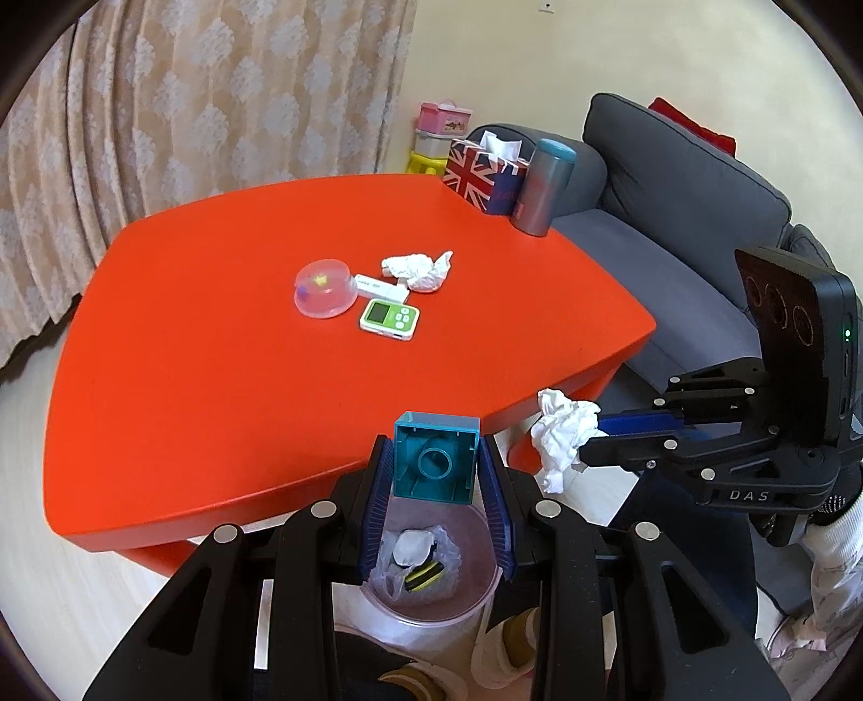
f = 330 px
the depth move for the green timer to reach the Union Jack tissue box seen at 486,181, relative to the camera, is farther
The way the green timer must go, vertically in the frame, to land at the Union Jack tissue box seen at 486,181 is up.
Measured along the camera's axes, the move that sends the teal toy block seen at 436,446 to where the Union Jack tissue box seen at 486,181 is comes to 8.4 centimeters right, 33.0 centimeters up and 36.2 centimeters forward.
